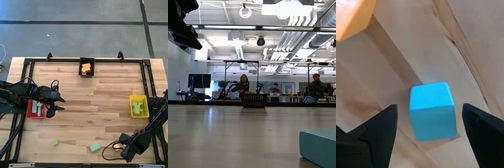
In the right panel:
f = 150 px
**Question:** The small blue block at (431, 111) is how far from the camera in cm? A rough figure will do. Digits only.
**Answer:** 10

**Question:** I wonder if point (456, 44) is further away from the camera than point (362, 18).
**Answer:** yes

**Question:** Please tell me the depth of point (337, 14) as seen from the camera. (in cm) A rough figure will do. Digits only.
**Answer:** 6

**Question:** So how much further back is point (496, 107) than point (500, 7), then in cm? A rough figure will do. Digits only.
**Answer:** 4

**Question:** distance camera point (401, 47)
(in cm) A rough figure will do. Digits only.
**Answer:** 11

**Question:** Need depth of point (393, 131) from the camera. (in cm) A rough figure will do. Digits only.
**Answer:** 9

